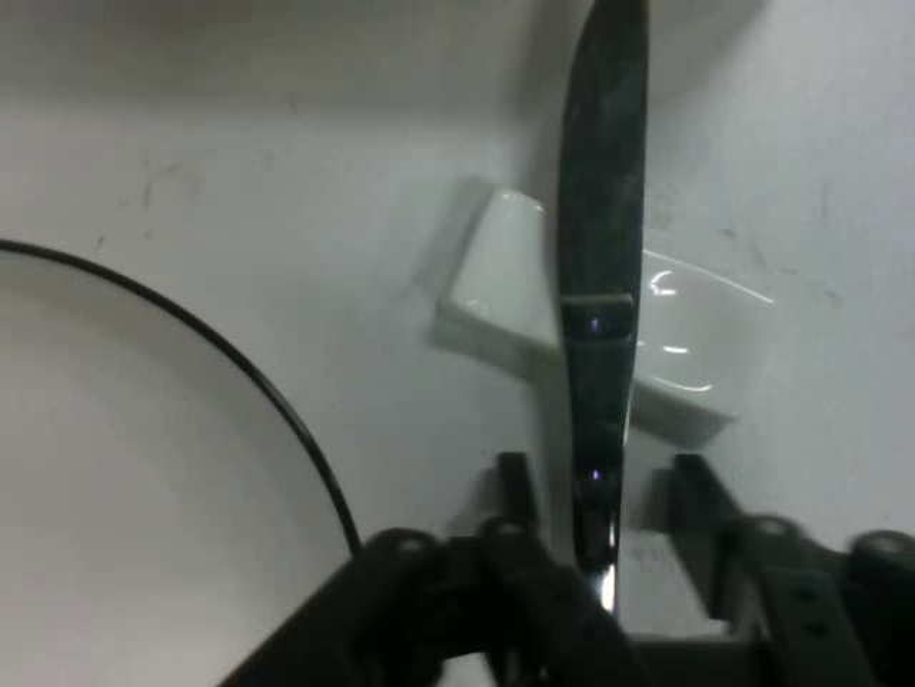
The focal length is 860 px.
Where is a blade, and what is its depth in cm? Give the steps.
Pixel: (602, 163)
Endpoints: (560, 300), (637, 303)
Apparent size = √((637 - 560)² + (303 - 300)²) = 77 px
Physical size ≈ 1.6 cm
Distance = focal length · physical size / apparent size = 860 · 1.6 / 77 = 17.9 cm
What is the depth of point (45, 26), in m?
0.213
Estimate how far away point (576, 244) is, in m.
0.184
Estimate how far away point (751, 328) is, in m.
0.191
